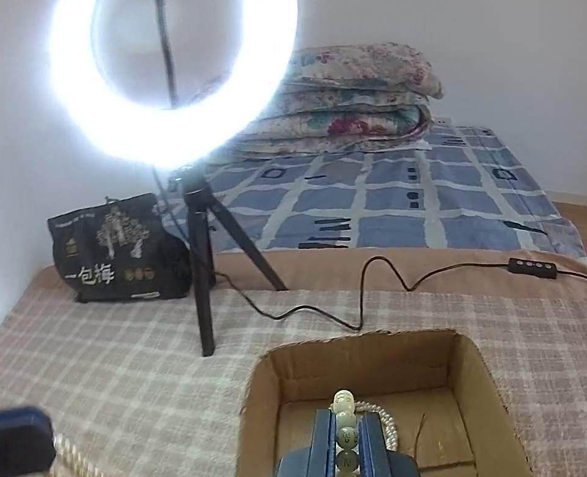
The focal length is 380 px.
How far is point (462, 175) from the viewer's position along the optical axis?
838 mm

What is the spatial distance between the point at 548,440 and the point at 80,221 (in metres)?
0.629

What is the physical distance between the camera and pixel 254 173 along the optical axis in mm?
1038

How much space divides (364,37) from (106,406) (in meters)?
1.456

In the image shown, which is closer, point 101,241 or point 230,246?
point 101,241

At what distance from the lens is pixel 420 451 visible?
239mm

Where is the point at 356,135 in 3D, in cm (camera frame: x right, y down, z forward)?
(17.2, -30.3, 106.3)

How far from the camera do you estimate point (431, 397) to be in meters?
0.281

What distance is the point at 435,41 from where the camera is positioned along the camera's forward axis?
4.111 ft

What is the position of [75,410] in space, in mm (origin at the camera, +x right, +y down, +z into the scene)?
(-253, 174, 342)

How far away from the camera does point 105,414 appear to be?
0.332 meters

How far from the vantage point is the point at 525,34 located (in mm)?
1114

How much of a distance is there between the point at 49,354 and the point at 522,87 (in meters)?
1.649

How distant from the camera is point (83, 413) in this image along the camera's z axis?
0.338 meters

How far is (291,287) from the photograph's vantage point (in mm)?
480

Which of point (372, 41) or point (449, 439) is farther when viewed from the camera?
point (372, 41)

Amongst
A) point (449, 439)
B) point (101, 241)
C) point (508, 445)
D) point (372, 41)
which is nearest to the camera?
point (508, 445)

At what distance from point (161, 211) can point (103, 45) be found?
0.681m

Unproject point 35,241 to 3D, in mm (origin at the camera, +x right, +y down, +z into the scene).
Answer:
(-543, -26, 663)

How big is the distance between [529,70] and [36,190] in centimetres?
162.0

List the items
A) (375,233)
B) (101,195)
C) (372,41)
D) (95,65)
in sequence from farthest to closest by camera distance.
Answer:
(372,41) → (101,195) → (375,233) → (95,65)

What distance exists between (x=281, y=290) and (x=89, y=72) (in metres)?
0.355

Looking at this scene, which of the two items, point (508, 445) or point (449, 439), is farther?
point (449, 439)
